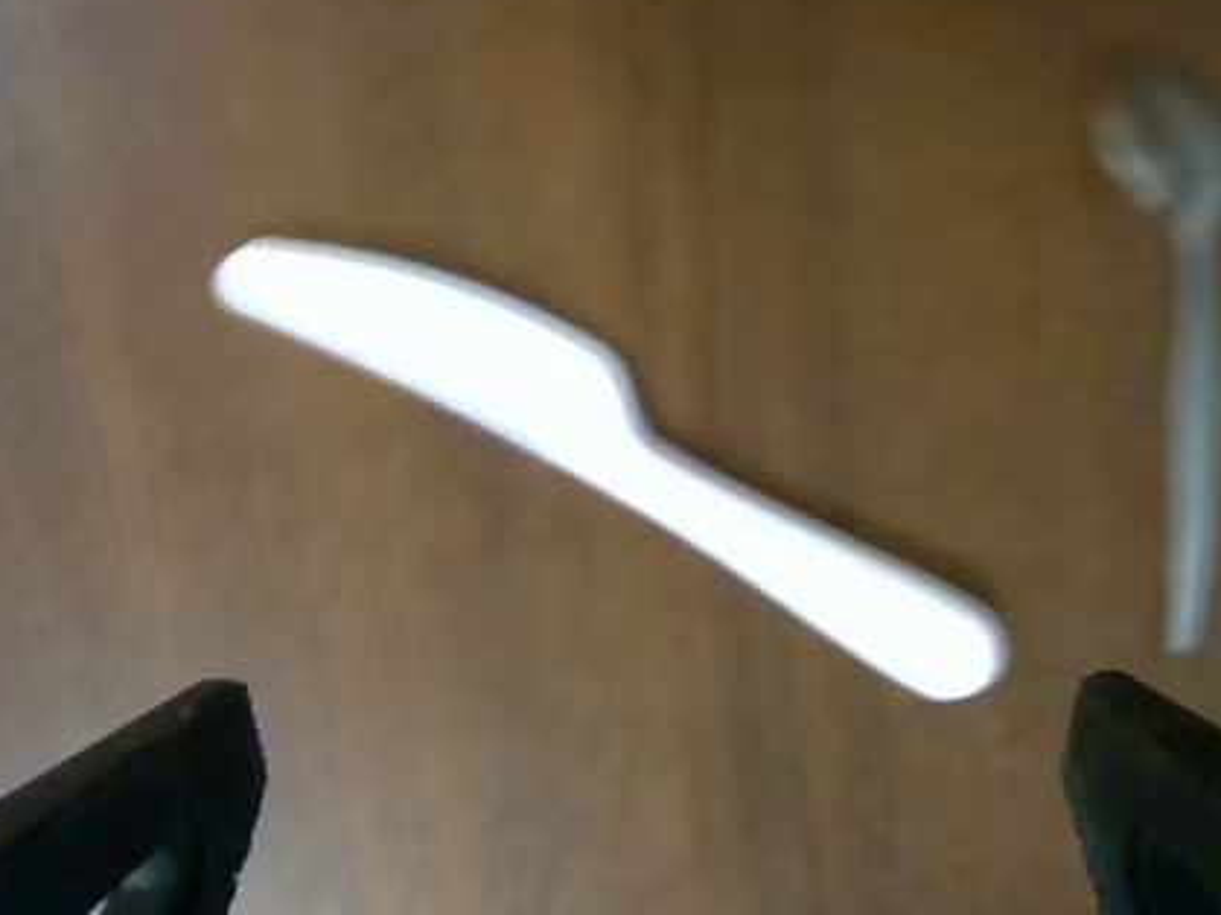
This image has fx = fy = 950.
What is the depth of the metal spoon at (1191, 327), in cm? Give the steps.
Real span ≈ 10.7 cm
Edges: (1154, 61), (1219, 526)
Apparent span = √((1219 − 1154)² + (526 − 61)²) = 470 px
Depth = focal length × real span ÷ apparent span = 950 × 10.7 ÷ 470 = 21.6 cm
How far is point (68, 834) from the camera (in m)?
0.067
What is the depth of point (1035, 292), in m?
0.205
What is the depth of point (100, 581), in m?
0.174
